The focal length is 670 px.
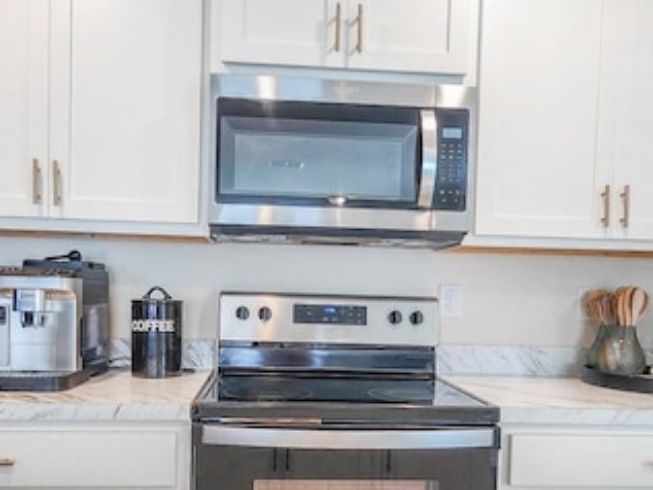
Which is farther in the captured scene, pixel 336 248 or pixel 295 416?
pixel 336 248

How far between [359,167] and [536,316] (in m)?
0.88

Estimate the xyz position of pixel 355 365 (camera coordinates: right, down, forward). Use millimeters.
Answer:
(91, 391, 2124)

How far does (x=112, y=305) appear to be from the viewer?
7.13ft

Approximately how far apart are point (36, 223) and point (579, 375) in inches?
71.1

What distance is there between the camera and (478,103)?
6.61 ft

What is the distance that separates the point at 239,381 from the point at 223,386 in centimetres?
10

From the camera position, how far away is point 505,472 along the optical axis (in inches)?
65.2

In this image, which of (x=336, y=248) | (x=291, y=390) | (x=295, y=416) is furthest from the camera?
(x=336, y=248)

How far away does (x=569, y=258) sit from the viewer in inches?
92.3

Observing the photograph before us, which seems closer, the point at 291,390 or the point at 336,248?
the point at 291,390

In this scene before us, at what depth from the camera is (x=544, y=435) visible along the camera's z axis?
1.67 m

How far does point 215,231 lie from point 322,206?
32cm

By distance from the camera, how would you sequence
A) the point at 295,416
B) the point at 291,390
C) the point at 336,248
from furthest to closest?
the point at 336,248 > the point at 291,390 > the point at 295,416

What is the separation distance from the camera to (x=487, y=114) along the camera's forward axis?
79.6 inches

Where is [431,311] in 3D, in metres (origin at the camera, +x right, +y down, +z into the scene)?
(0.34, 0.23, 2.21)

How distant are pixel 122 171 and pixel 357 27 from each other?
0.76 metres

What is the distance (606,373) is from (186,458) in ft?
4.25

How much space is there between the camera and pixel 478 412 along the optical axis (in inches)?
63.8

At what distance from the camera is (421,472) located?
160 centimetres

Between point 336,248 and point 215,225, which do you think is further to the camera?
point 336,248

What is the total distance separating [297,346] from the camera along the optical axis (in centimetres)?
211

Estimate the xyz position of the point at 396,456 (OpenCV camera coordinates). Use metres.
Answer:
(0.17, 0.52, 1.59)
